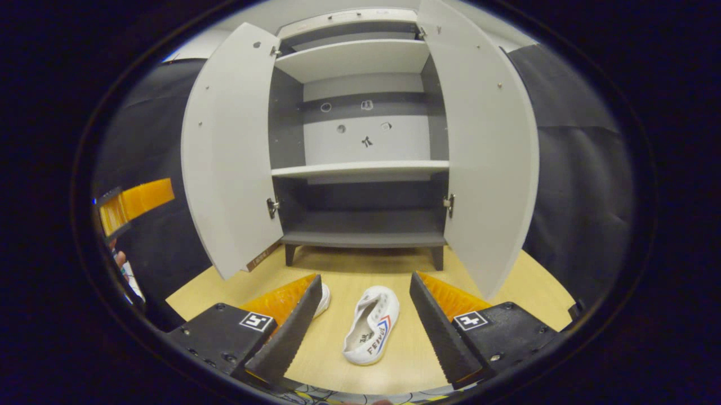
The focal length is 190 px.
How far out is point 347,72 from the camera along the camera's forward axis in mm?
521

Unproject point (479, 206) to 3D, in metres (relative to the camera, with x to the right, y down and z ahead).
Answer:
(0.191, 0.000, 0.249)

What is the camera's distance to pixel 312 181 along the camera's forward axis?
69.0 cm

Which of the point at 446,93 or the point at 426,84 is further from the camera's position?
the point at 426,84

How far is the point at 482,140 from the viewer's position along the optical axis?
214mm

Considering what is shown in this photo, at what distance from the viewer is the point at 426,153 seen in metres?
0.623

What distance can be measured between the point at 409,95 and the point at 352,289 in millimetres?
762

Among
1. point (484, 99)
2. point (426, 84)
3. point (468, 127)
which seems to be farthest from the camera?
point (426, 84)

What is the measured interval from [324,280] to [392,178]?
45.4 cm

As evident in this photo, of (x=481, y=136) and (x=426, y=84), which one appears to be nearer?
(x=481, y=136)

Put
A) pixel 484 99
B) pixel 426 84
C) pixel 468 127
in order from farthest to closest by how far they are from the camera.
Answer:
pixel 426 84 > pixel 468 127 > pixel 484 99

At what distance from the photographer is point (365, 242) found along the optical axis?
1.389 ft

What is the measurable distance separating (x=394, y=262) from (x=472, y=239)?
29.3cm

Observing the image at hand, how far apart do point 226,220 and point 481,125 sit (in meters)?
0.494

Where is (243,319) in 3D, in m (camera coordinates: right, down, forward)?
(-0.064, 0.068, 0.061)

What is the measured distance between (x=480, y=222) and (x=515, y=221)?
0.310 ft

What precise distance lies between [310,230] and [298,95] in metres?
0.599

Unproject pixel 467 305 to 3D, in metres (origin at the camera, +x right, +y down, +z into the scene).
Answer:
(0.067, 0.072, 0.084)

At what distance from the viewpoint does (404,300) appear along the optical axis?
0.357 m

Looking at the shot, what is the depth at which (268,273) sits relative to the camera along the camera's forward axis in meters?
0.462

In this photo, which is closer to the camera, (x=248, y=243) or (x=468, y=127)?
(x=468, y=127)

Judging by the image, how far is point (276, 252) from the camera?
1.922ft

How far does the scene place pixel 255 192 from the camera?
38.4cm
